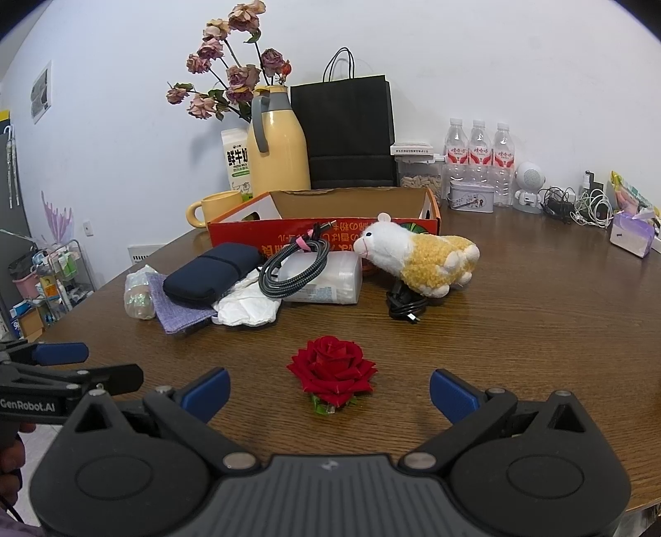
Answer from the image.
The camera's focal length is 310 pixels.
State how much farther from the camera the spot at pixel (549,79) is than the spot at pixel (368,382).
11.4 inches
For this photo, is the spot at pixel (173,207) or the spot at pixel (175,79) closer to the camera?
the spot at pixel (175,79)
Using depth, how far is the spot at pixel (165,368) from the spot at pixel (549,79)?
40.2 inches
